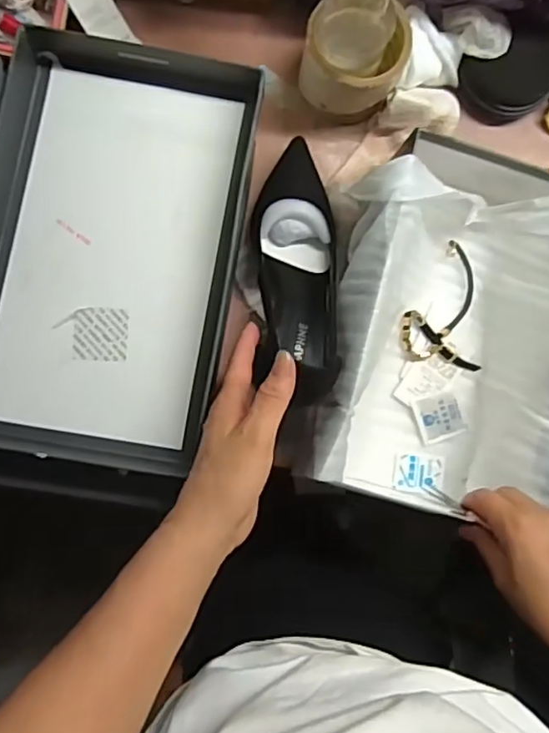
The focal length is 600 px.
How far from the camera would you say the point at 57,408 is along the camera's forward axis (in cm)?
45.1

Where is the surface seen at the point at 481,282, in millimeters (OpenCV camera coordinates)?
(193, -79, 555)

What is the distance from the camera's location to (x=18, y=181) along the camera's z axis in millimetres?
452

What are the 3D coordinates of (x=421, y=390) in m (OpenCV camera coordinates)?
(0.135, 0.020, 0.553)

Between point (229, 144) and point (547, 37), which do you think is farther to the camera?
point (547, 37)

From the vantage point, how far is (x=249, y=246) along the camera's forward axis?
1.791 ft

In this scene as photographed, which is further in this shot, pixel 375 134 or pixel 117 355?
pixel 375 134

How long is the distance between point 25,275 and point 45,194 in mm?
66

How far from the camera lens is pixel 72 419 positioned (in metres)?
0.452

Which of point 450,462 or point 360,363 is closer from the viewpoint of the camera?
point 360,363

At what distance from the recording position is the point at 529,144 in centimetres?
58.3

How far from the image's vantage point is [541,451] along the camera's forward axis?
1.585ft

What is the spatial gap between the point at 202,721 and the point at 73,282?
0.998 feet

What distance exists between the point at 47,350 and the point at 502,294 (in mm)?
392

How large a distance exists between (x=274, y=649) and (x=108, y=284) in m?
0.280

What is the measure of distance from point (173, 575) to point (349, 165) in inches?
15.39

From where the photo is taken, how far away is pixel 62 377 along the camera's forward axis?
45.1cm

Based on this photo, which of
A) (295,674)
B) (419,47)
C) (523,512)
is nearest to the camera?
(295,674)

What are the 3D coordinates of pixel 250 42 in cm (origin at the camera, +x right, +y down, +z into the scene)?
(-2.3, -31.6, 55.8)

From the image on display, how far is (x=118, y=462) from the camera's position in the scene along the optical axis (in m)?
0.445

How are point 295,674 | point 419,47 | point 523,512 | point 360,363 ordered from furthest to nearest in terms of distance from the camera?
point 419,47, point 360,363, point 523,512, point 295,674

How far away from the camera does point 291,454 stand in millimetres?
548

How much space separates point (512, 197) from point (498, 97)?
9.4 cm
